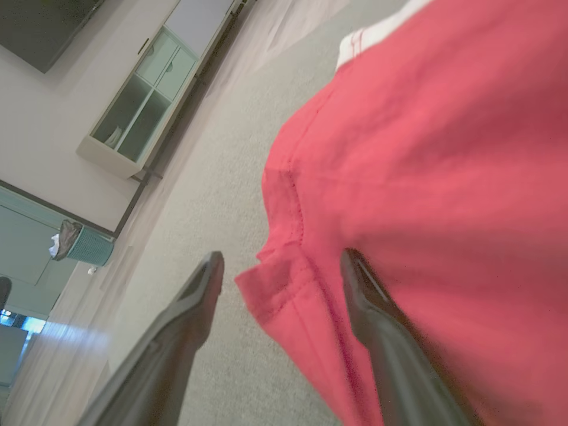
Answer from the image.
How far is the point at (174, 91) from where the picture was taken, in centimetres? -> Roughly 213.5 cm.
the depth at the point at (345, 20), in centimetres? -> It's about 28.8 cm away.
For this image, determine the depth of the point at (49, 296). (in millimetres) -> I'd say 2246 mm.
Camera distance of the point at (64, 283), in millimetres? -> The depth is 2321 mm.
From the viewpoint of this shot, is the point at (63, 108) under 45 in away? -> no
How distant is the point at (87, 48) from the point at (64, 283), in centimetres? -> approx 181.9 cm
